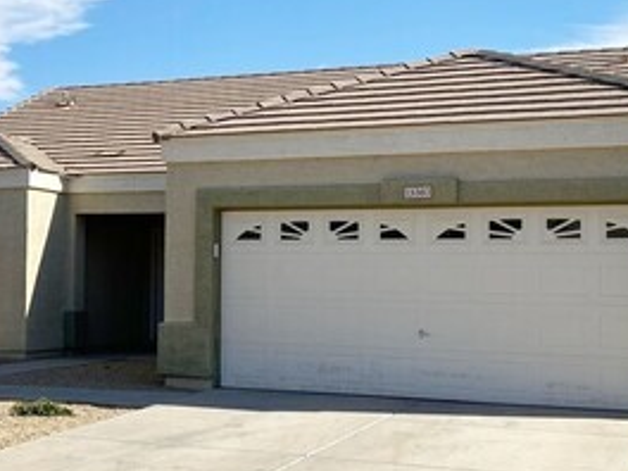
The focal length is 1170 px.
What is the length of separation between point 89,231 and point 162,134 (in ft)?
19.8

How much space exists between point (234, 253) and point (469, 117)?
11.7 feet

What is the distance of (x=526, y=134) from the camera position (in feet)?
46.5

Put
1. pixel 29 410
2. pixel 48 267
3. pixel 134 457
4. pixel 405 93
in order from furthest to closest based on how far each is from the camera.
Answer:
pixel 48 267, pixel 405 93, pixel 29 410, pixel 134 457

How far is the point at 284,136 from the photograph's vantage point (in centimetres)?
1520

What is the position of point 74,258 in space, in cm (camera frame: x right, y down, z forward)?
(-430, 41, 2073)

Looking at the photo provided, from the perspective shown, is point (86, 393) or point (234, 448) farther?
point (86, 393)

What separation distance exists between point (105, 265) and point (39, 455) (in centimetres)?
1167

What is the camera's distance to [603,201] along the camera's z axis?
549 inches

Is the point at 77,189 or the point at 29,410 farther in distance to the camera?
the point at 77,189

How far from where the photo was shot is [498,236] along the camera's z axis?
47.5ft

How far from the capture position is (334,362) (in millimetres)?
15001

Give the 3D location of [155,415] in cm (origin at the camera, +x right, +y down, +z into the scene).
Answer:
(-178, 203, 1303)

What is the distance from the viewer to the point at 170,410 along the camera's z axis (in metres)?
13.4

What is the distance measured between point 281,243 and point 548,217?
11.0 feet

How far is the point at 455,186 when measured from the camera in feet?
47.2

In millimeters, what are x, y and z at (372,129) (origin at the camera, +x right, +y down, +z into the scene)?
(704, -1317, 14813)

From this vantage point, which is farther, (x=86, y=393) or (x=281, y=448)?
(x=86, y=393)

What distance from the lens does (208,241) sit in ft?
51.2

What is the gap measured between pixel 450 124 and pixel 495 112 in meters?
0.56

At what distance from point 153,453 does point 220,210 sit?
550 cm

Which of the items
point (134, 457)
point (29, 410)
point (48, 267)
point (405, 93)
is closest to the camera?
point (134, 457)

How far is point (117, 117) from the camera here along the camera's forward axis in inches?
918
